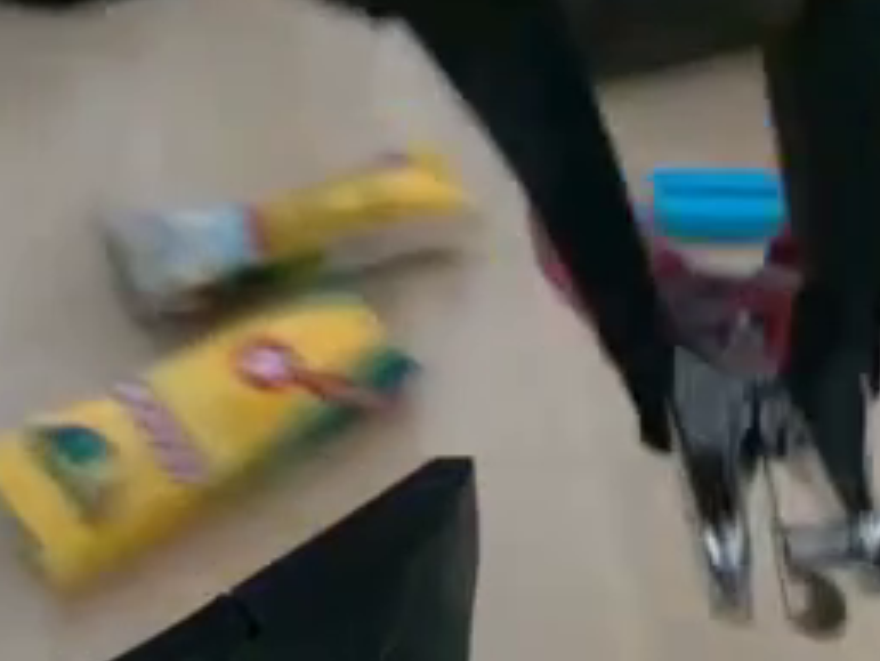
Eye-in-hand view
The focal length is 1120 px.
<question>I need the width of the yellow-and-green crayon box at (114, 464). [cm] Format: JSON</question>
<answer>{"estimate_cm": 3.2}</answer>
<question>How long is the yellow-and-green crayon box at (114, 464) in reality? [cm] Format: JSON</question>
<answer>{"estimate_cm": 9.1}</answer>
